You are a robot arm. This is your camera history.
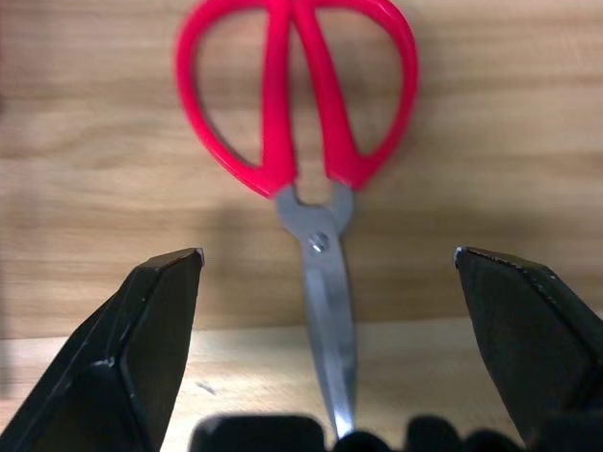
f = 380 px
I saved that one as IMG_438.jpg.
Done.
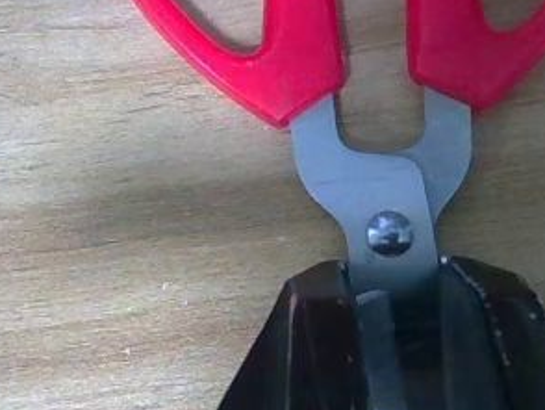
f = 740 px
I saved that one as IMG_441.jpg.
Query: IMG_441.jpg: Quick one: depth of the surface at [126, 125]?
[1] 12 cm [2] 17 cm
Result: 1
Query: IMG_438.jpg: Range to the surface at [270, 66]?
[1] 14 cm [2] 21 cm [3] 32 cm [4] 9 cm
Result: 1
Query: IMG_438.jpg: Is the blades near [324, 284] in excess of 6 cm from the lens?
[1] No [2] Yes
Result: 2
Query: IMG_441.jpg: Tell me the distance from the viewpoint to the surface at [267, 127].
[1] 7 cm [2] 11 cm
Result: 2
